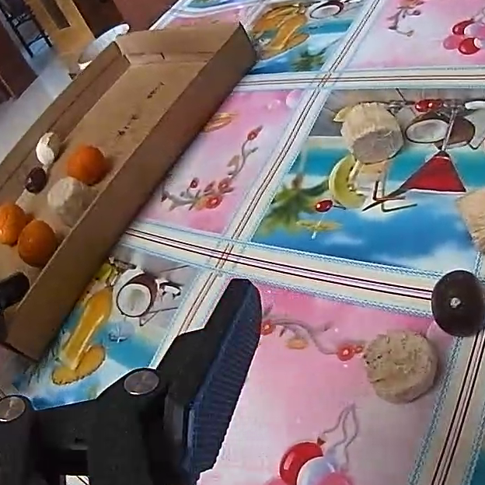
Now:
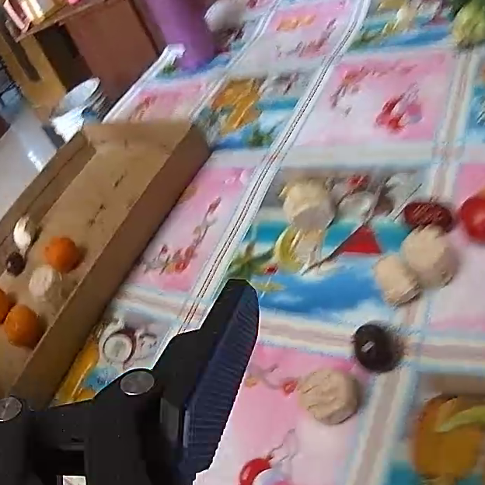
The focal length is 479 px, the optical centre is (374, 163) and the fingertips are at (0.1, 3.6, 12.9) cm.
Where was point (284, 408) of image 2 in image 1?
[341, 379]
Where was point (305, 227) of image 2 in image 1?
[365, 156]
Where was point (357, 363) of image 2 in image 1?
[437, 322]
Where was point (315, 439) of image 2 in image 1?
[382, 419]
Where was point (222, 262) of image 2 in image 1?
[264, 196]
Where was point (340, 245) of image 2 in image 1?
[409, 178]
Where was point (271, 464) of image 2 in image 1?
[322, 450]
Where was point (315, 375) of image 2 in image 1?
[386, 337]
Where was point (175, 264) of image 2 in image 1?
[206, 199]
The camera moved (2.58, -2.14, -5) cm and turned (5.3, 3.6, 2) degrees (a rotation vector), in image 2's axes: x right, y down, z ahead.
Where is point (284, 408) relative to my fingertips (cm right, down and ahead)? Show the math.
Match in image 1: (341, 379)
Lens distortion: too large to triangulate
Estimated depth ≈ 22.7 cm
Right of the camera ≈ -4.8 cm
Down from the camera ≈ 13.0 cm
Offset = (right, down, depth) − fingertips = (-4.8, 13.0, 22.7) − (0.1, 3.6, 12.9) = (-4.9, 9.4, 9.8) cm
Between the fingers? no
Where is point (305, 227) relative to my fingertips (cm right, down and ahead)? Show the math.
Match in image 1: (365, 156)
Lens distortion: too large to triangulate
Estimated depth ≈ 31.2 cm
Right of the camera = (x − centre x) × depth ÷ focal length = (305 − 374) × 31.2 ÷ 479 = -4.5 cm
Down from the camera = (y − centre y) × depth ÷ focal length = (227 − 163) × 31.2 ÷ 479 = 4.2 cm
Offset = (right, down, depth) − fingertips = (-4.5, 4.2, 31.2) − (0.1, 3.6, 12.9) = (-4.6, 0.6, 18.3) cm
Between the fingers? no
